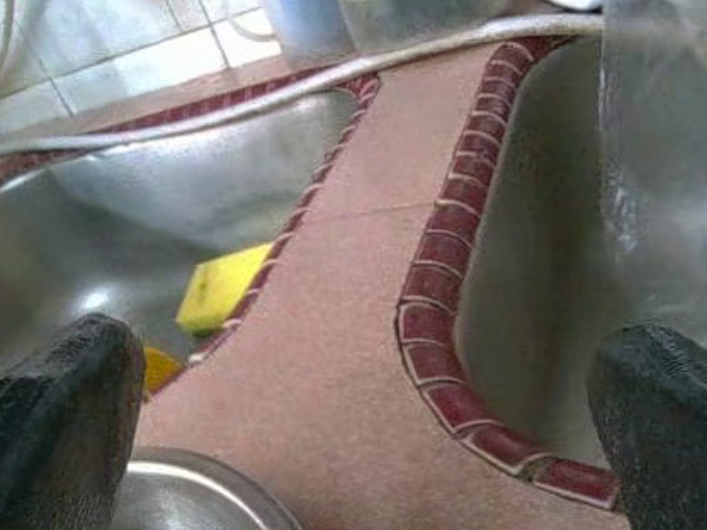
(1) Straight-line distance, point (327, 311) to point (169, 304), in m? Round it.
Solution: 0.39 m.
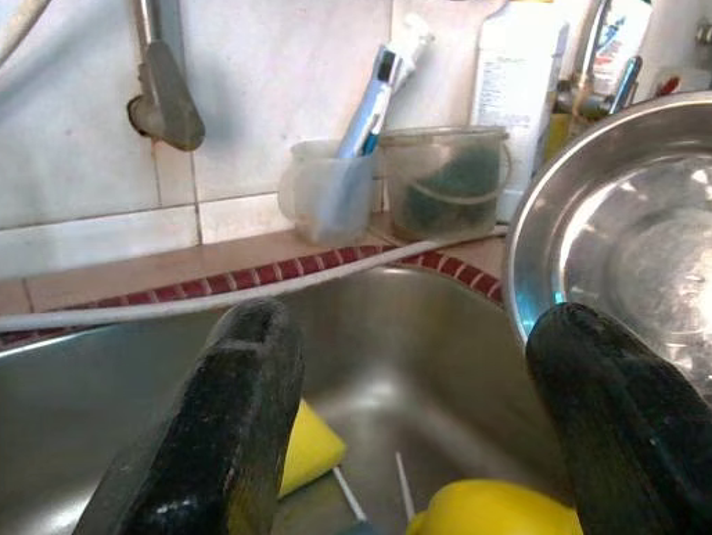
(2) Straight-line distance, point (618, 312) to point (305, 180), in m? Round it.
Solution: 0.27 m.
